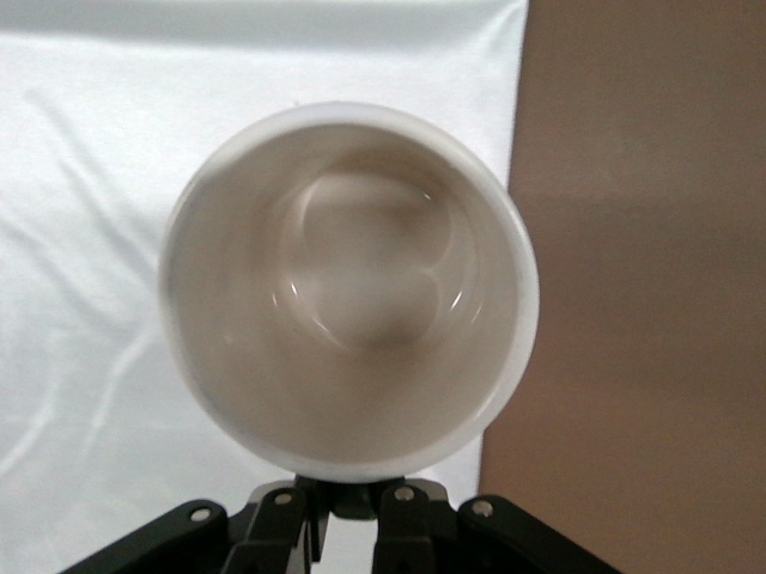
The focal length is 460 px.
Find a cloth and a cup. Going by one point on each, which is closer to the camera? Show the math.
Cloth: pixel (121, 95), depth ≈ 33.0 cm
Cup: pixel (350, 293), depth ≈ 18.8 cm
Comparison: 18.8 < 33.0
Closer: cup
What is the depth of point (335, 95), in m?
0.318
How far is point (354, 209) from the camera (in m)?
0.181
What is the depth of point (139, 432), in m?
0.380
